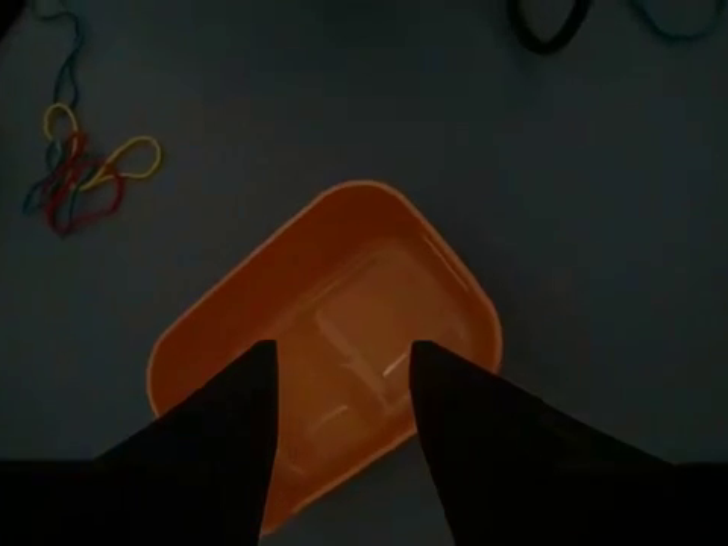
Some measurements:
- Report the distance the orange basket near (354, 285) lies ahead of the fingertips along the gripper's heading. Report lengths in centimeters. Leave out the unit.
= 14.8
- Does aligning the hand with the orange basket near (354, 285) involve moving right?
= yes
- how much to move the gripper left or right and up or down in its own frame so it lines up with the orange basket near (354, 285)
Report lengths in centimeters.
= right: 1.6 and down: 4.1
